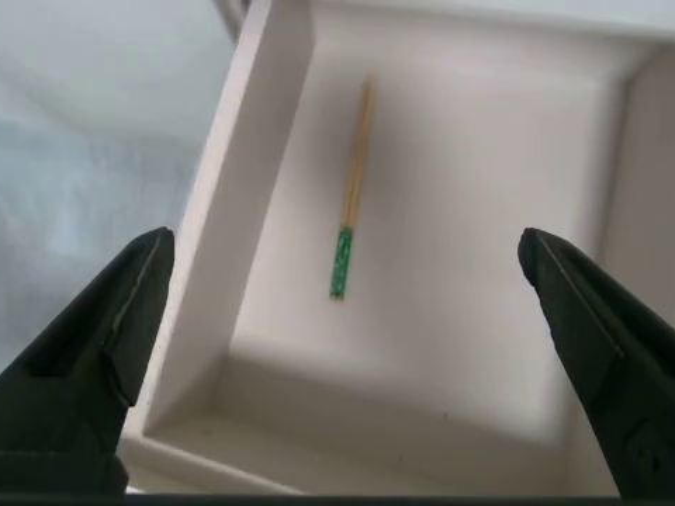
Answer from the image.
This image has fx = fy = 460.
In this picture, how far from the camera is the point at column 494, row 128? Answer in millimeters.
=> 456 millimeters
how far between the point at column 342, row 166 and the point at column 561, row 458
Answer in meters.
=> 0.342 meters
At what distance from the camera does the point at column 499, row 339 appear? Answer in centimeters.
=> 43.3 centimeters
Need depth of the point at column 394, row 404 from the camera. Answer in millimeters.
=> 440 millimeters
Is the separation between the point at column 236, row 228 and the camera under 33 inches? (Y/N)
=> Y
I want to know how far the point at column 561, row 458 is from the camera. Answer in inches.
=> 16.4 inches
